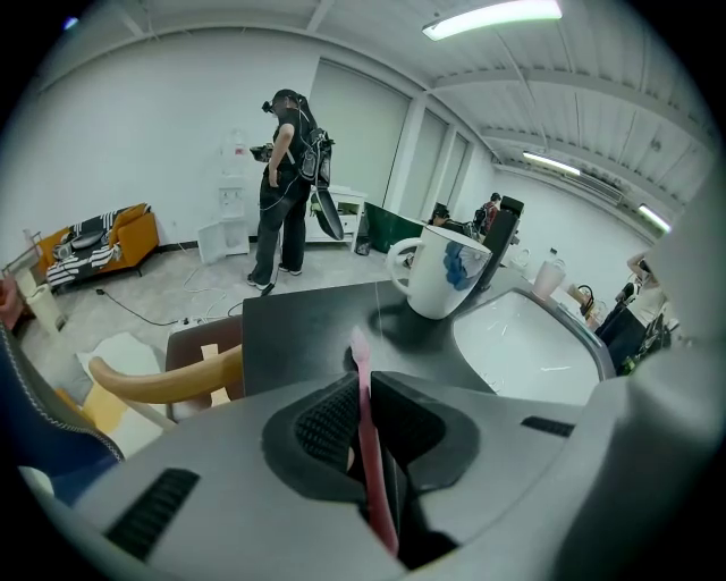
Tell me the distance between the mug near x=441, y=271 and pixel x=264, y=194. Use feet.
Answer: 4.3 feet
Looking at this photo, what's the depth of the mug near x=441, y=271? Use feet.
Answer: 0.5 feet
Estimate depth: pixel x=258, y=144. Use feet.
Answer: 4.6 feet
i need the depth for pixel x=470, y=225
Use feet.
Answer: 5.6 feet
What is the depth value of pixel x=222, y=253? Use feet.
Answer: 5.1 feet
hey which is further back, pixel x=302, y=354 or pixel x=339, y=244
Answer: pixel x=339, y=244
